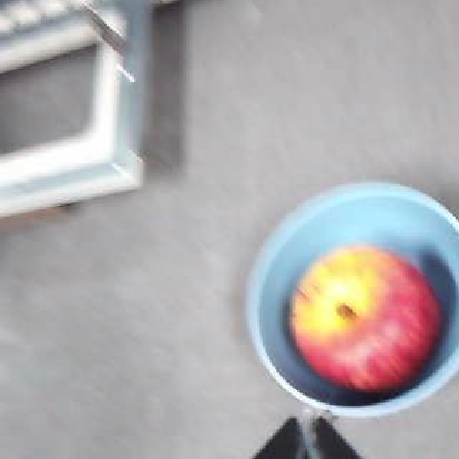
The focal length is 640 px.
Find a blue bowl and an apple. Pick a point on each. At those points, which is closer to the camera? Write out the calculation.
Blue bowl: pixel (393, 218), depth ≈ 35.1 cm
Apple: pixel (365, 311), depth ≈ 31.1 cm
Compare the depths: 31.1 < 35.1
Closer to the camera: apple
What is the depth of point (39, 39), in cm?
50.4
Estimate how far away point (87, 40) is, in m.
0.51
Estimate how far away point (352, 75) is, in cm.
43.0
